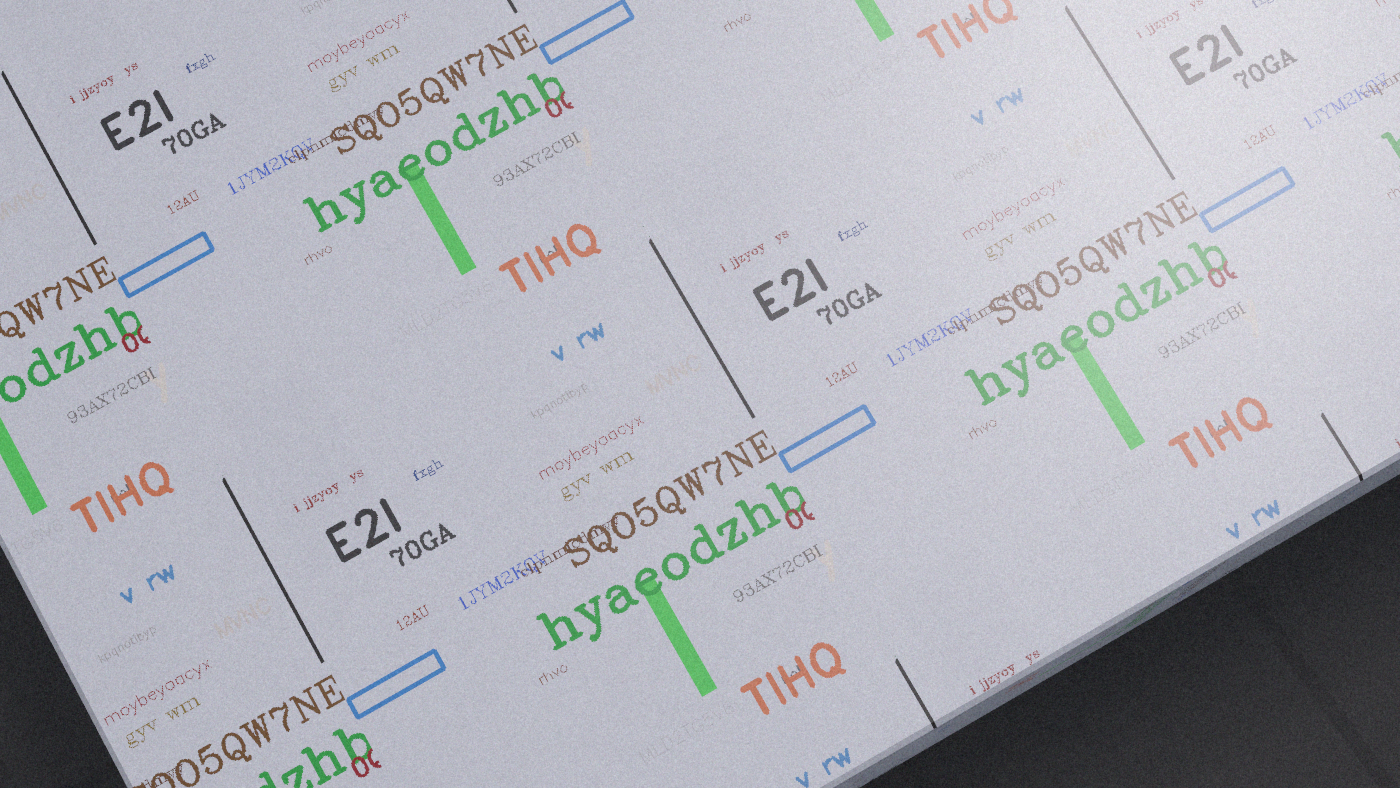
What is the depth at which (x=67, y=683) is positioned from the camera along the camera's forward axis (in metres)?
0.42

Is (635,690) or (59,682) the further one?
(59,682)

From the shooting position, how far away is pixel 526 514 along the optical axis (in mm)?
364

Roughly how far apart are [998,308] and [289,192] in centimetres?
9.6

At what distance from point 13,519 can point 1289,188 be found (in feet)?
0.57

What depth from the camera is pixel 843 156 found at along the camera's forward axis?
372 millimetres

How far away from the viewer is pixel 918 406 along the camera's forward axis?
365mm

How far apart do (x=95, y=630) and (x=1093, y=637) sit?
0.13 metres

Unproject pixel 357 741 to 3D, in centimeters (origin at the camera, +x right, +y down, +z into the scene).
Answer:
(-4.4, 4.5, 35.8)

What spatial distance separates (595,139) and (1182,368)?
0.08m

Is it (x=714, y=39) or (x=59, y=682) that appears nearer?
(x=714, y=39)

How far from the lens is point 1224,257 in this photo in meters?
0.37

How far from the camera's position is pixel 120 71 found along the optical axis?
377 millimetres

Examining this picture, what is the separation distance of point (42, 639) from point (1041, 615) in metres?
0.16

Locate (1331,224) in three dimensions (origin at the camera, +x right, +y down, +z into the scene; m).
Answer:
(0.084, -0.023, 0.368)

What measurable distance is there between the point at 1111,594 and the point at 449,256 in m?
0.10

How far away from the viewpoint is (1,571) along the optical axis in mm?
423

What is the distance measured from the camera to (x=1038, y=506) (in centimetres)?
36.2

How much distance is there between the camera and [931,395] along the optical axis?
365 mm

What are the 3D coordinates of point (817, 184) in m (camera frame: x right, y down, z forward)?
(0.016, -0.028, 0.371)

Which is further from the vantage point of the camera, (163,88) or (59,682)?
(59,682)
